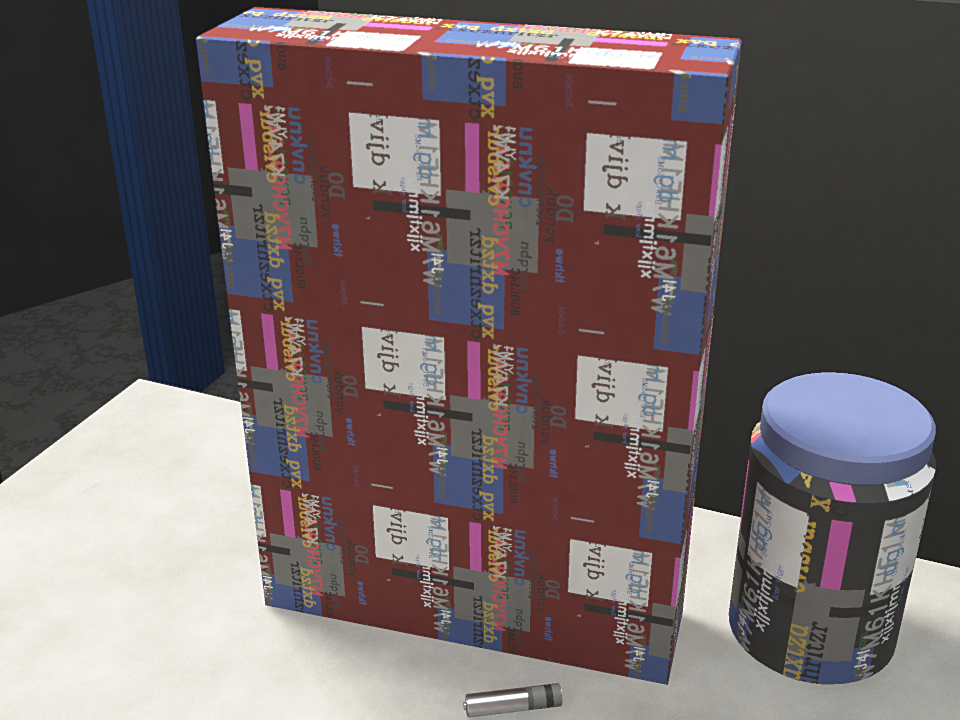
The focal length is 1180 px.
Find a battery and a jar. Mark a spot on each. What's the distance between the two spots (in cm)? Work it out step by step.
Battery: at (513, 700), depth ≈ 53.9 cm
Jar: at (831, 526), depth ≈ 50.9 cm
Offset in the image plane ≈ 16.0 cm
Depth offset = 53.9 − 50.9 = 3.0 cm
Distance = √(offset in the image plane² + depth offset²) = √(16.0² + 3.0²) = 16.3 cm
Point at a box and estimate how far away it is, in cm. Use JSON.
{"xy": [473, 319], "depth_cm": 49.2}
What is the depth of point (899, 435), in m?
0.508
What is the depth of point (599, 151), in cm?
44.2
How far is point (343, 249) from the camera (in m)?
0.493
